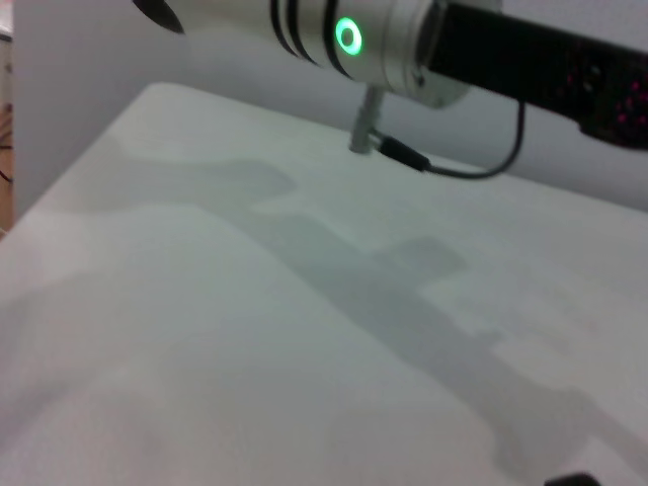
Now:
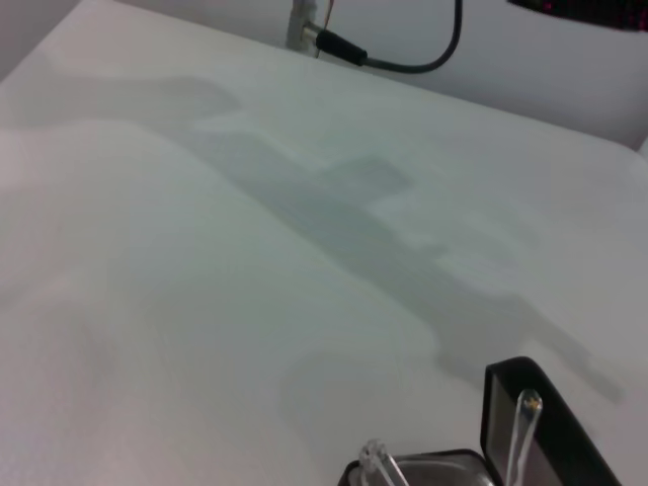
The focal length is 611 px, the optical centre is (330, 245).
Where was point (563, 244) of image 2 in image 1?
[628, 334]
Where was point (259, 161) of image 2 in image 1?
[315, 243]
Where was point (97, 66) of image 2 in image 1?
[162, 148]
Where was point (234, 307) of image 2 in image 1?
[288, 402]
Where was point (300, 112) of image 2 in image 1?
[354, 192]
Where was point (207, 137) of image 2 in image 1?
[264, 219]
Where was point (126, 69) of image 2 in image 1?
[189, 151]
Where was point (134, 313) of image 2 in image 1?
[189, 407]
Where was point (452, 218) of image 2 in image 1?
[510, 304]
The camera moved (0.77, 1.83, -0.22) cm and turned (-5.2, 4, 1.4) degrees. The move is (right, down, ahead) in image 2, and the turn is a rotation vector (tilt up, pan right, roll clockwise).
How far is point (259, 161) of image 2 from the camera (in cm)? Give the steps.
Same point in image 1: (315, 243)
Lens distortion: small
With the camera's turn undone = (315, 243) rotated by (5.2, -4, -1.4) degrees = (271, 188)
Parallax in y = 188 - 161 = 27 px
Pixels from centre = 188 - 245 = -57 px
Depth = (focal length * move down - pixels from centre * move ahead) / parallax = (611 * 1.83 - (-57) * (-0.22)) / 27 = (1118.13 - 12.54) / 27 = 1105.59 / 27 = 40.9 cm
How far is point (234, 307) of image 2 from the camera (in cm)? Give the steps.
Same point in image 1: (288, 402)
Lens distortion: small
With the camera's turn undone = (288, 402) rotated by (5.2, -4, -1.4) degrees = (249, 346)
Parallax in y = 346 - 307 = 39 px
Pixels from centre = 346 - 245 = 101 px
Depth = (focal length * move down - pixels from centre * move ahead) / parallax = (611 * 1.83 - 101 * (-0.22)) / 39 = (1118.13 - (-22.22)) / 39 = 1140.35 / 39 = 29.2 cm
